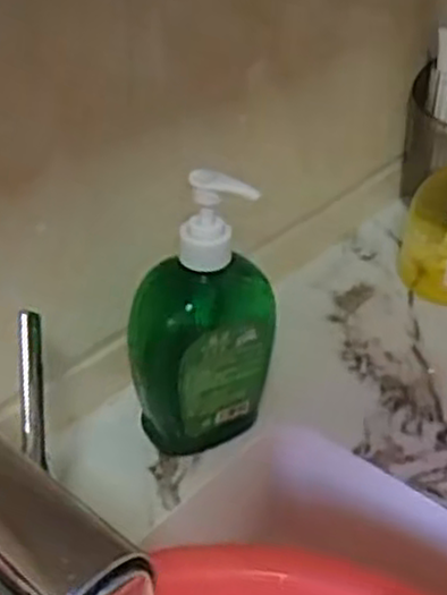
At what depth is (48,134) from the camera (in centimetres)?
43.4

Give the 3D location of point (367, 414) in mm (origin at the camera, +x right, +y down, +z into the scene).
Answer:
(100, 81, 586)

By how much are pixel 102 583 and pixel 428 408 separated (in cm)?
40.2

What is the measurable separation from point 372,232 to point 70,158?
384 millimetres

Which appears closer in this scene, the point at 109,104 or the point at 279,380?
the point at 109,104

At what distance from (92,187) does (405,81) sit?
39.3cm

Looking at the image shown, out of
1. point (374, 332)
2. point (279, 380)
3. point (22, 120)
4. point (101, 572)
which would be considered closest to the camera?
point (101, 572)

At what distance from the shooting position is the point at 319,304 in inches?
26.69

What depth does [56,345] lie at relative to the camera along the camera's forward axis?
20.51 inches

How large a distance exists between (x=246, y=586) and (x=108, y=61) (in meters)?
0.292

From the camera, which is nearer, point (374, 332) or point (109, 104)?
point (109, 104)

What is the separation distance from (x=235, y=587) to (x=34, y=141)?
265 mm

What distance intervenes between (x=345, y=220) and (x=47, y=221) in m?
0.374

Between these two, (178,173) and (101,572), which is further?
(178,173)

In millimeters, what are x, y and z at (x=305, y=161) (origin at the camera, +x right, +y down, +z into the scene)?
(66, -109, 664)

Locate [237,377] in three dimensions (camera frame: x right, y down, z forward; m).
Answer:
(0.009, 0.049, 0.523)

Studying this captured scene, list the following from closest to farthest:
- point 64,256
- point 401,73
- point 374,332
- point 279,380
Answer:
point 64,256 → point 279,380 → point 374,332 → point 401,73

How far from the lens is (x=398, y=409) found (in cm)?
58.8

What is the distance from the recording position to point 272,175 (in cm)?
61.7

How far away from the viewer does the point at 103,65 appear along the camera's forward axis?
422 millimetres

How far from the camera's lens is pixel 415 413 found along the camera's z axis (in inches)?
23.08

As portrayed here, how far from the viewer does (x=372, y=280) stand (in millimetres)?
709

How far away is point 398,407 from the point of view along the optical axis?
59.1 centimetres
